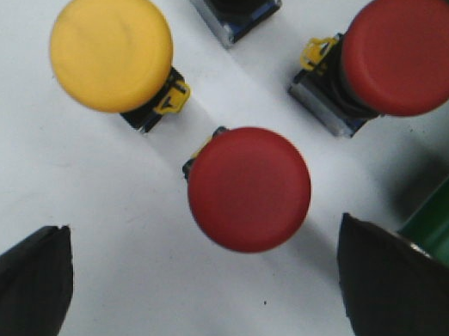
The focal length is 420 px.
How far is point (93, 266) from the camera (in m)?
0.20
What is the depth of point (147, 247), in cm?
20.3
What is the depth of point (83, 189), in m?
0.20
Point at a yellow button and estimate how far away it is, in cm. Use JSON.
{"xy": [111, 49], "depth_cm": 12.9}
